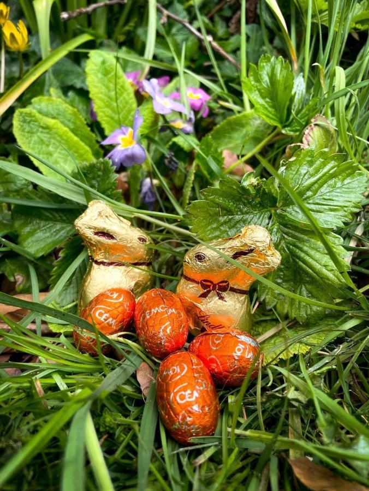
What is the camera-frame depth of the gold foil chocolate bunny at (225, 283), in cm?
13.8
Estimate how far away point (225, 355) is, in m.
0.13
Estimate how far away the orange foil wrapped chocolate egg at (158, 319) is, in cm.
13.2
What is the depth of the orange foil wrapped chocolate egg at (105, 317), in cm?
13.8
